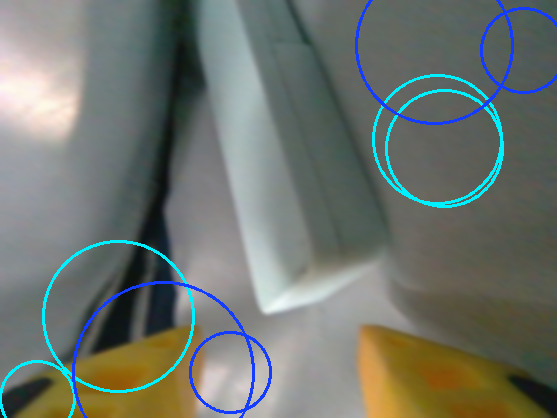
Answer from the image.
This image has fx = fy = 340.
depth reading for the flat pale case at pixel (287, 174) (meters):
0.089
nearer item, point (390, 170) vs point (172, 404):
point (172, 404)
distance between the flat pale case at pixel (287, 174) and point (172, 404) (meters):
0.058
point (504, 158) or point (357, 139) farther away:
point (357, 139)
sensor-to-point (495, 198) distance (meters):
0.074
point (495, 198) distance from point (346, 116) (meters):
0.051
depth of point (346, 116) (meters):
0.108
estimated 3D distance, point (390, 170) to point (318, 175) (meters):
0.021
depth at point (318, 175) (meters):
0.093
